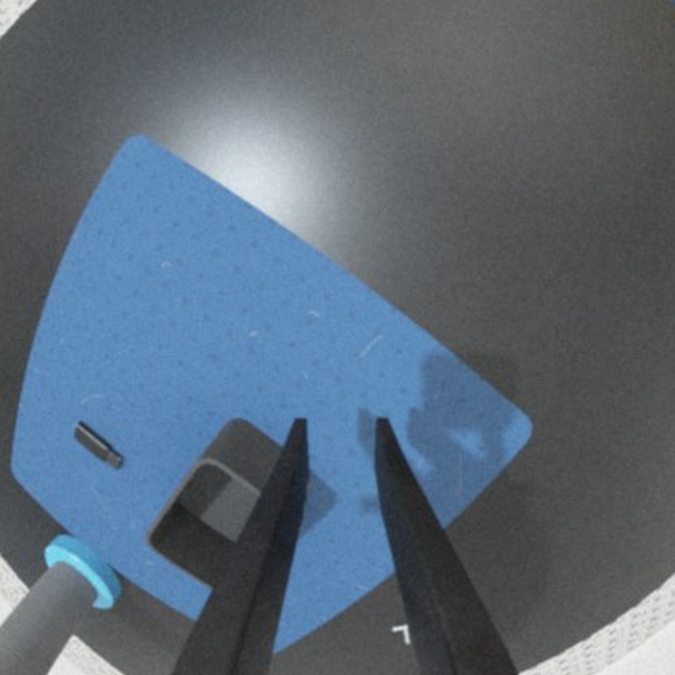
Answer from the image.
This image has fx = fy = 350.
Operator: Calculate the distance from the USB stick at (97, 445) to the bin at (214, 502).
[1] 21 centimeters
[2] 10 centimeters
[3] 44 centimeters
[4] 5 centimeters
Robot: 2
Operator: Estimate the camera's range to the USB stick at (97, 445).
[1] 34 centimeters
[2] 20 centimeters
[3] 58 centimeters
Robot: 2
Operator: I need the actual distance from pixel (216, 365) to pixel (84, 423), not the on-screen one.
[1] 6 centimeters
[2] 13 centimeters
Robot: 2
